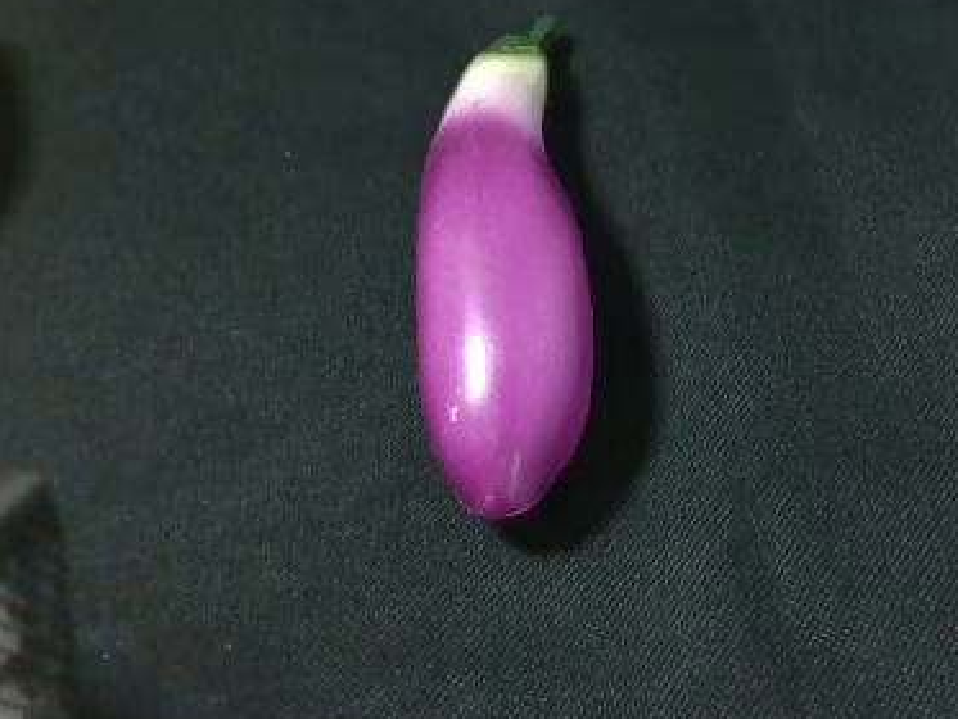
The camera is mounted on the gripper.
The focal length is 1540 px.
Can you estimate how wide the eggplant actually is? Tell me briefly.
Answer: I'd estimate 4.8 centimetres.
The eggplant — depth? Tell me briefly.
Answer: Roughly 41.8 centimetres.
